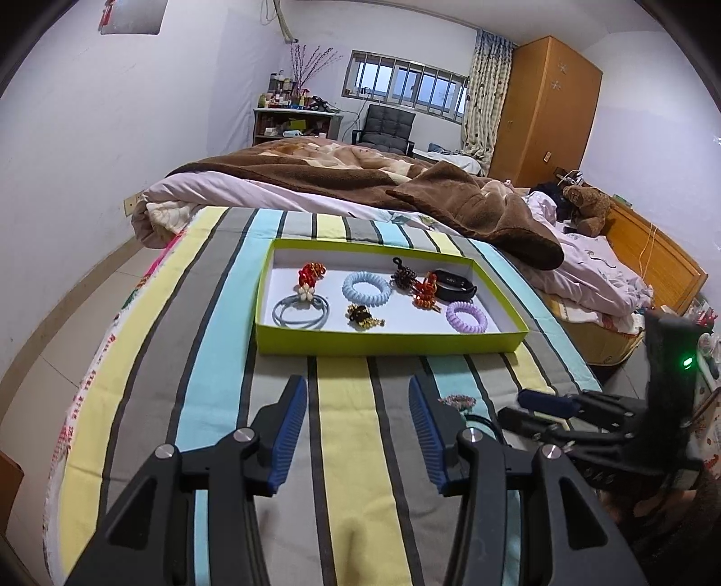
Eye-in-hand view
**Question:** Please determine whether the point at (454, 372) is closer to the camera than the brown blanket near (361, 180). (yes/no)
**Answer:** yes

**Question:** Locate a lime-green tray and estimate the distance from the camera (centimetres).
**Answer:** (388, 344), 23.1cm

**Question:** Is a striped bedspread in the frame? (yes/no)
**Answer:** yes

